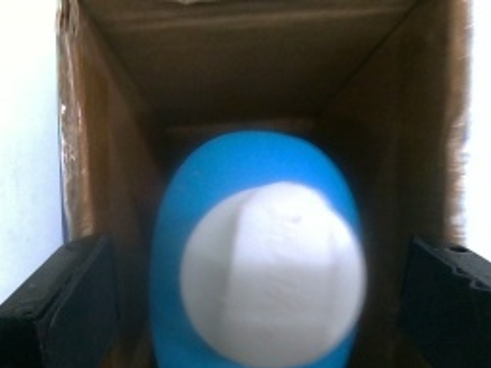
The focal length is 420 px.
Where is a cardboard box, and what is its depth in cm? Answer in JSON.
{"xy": [335, 72], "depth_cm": 16.8}
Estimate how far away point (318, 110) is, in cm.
22.9
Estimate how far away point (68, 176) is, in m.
0.10
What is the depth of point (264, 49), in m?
0.14
